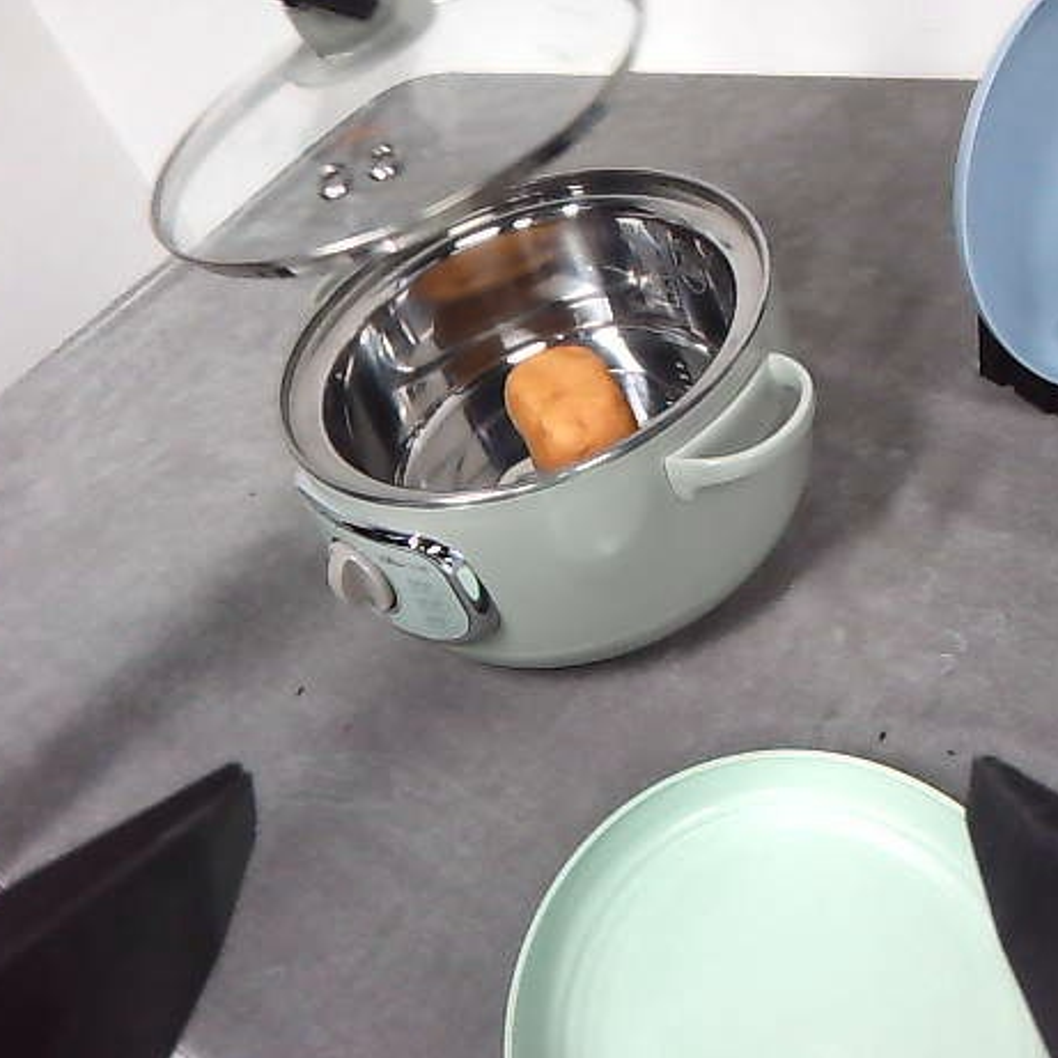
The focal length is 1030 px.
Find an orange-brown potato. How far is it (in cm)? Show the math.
Location: (563, 409)
Edges: (517, 429), (613, 381)
Size in pixels = √((613 - 517)² + (429 - 381)²) = 107 px
True size ≈ 5.3 cm
Distance from the camera = focal length × true size / size in pixels = 1030 × 5.3 / 107 = 51.0 cm
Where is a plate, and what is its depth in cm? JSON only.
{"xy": [776, 937], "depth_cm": 39.2}
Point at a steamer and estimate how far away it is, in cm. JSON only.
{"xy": [547, 480], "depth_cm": 40.3}
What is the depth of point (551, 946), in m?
0.40
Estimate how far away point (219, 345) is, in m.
0.81
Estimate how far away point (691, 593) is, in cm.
46.4
